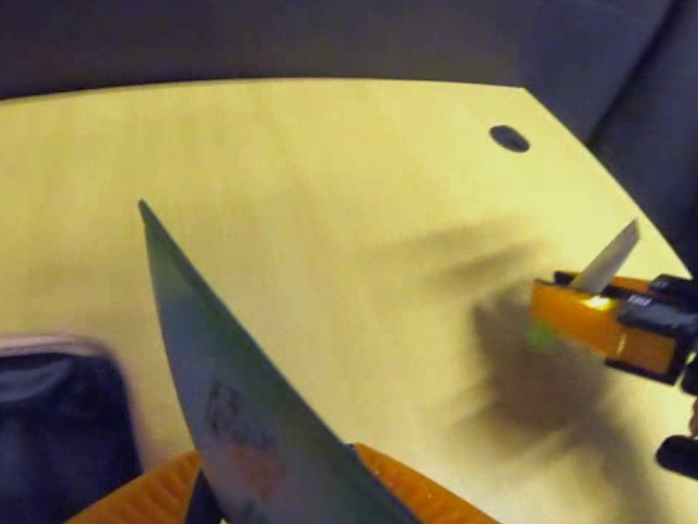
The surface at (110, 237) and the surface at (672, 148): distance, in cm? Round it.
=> 87 cm
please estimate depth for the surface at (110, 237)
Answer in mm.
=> 322 mm
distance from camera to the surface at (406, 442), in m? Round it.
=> 0.28 m
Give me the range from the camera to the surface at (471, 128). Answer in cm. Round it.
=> 54 cm
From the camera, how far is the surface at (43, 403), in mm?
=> 209 mm
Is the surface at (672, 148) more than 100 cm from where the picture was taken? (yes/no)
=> no
